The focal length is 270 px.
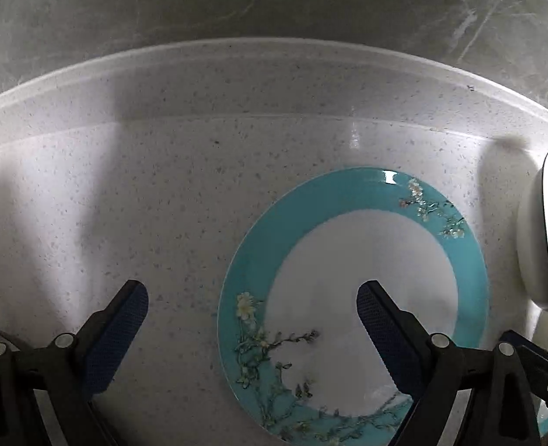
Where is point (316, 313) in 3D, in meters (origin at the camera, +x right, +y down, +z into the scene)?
(0.029, 0.061, 0.175)

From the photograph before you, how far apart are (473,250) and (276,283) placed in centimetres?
17.3

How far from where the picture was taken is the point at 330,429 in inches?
6.15

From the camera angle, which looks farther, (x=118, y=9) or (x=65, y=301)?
(x=65, y=301)

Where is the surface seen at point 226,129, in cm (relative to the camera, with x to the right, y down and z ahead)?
(-4.0, -8.0, 21.9)

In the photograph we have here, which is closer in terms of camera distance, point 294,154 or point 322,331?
point 322,331

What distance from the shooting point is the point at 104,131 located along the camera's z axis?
0.214 meters

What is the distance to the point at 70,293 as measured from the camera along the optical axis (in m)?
0.169

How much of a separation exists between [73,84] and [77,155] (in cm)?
7.3

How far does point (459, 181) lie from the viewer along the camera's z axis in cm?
23.4

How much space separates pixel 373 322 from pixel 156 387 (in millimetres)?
161

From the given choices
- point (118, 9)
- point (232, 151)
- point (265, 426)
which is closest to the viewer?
point (118, 9)

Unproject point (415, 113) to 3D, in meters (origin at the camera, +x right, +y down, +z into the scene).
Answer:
(0.140, -0.104, 0.223)

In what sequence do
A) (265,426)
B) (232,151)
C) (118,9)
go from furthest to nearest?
(232,151) > (265,426) > (118,9)

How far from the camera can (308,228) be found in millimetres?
188

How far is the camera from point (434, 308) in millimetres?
177

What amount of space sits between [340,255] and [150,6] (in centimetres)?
21.4

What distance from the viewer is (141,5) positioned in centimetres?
11.6

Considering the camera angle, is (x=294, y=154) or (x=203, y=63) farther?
(x=294, y=154)

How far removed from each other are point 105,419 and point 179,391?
8.4cm

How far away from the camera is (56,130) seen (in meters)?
0.211

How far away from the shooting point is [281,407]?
159mm

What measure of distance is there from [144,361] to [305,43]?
0.259m
